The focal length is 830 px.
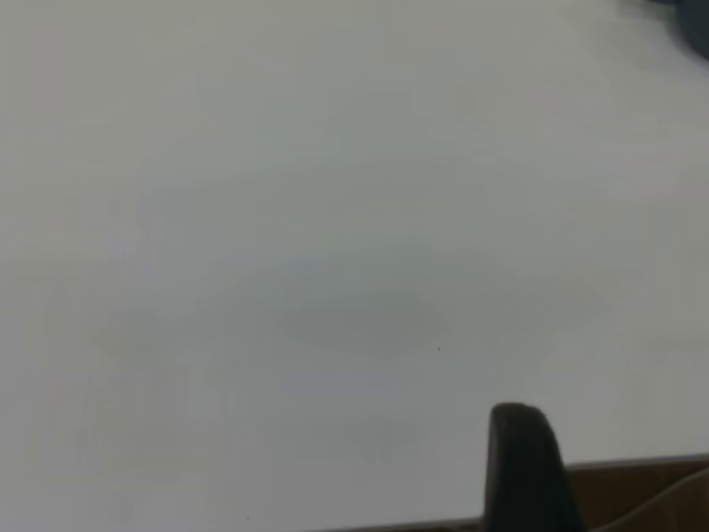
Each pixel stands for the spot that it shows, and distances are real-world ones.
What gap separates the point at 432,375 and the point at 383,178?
0.137 m

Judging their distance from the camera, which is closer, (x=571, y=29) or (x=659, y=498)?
(x=571, y=29)

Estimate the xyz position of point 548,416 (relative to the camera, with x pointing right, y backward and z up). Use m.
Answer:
(0.110, -0.467, -0.085)

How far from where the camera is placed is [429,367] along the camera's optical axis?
48.2cm

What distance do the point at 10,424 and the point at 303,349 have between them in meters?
0.170

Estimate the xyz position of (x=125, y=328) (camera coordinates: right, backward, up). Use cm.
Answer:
(-13.7, -50.0, -3.7)

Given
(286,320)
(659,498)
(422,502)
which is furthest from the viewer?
(659,498)

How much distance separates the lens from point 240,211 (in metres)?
0.532

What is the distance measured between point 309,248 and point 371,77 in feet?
0.450

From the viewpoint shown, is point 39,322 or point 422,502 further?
point 39,322

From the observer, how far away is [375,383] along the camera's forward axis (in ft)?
1.574

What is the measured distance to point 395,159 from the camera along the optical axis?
545 millimetres

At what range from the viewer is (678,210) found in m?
0.521

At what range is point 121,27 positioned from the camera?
0.600 meters

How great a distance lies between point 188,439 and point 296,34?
0.964ft

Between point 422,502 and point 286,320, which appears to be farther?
point 286,320

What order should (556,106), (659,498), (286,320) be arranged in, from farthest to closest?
(659,498) > (556,106) > (286,320)

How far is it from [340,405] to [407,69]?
243 millimetres

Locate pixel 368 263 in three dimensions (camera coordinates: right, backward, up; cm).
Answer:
(0.9, -51.3, 0.2)

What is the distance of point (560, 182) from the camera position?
0.533m

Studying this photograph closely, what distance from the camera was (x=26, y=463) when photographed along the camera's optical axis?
468mm

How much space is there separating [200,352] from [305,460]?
3.55 inches

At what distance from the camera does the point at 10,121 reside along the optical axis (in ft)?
1.864
